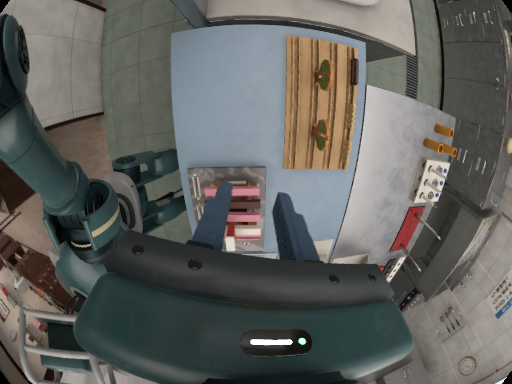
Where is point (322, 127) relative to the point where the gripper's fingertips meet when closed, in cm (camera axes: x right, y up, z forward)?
(16.0, 15.8, 25.7)

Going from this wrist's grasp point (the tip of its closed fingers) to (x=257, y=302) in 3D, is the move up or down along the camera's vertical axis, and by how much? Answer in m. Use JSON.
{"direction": "down", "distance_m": 0.028}

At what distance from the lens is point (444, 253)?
118.6 centimetres

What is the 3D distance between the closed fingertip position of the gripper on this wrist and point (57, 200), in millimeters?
285

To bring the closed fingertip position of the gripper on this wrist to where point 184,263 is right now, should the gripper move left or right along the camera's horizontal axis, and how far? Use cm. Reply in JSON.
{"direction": "left", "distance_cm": 2.1}

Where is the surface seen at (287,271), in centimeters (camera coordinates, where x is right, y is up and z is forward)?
(1.1, -2.8, 6.2)

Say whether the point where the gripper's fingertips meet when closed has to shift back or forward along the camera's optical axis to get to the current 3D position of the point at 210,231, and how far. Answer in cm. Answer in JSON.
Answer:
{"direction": "back", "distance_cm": 6.3}

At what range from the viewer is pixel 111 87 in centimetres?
106.9

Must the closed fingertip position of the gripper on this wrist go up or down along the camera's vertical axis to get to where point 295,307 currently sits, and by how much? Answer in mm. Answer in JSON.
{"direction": "down", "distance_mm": 31}

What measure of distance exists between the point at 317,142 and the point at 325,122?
6.8 cm

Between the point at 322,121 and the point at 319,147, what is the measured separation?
66 mm

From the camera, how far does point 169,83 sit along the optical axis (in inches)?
44.28

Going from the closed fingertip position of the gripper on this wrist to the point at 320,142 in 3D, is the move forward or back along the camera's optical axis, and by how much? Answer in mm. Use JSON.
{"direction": "forward", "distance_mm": 279}

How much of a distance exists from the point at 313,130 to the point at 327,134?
0.096 metres

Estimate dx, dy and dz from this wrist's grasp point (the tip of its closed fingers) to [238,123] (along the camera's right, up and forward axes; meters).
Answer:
(-0.046, 0.193, 0.339)

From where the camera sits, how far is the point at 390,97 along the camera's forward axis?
446 mm

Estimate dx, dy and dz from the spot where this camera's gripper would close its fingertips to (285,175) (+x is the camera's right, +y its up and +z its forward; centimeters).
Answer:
(9.2, 5.5, 41.5)

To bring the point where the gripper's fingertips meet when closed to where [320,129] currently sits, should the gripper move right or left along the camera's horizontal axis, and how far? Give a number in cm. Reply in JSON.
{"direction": "right", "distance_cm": 16.0}

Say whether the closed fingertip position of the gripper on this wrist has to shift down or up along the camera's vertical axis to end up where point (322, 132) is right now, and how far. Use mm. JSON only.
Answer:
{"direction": "up", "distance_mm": 146}

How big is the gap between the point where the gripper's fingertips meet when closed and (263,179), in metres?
0.402
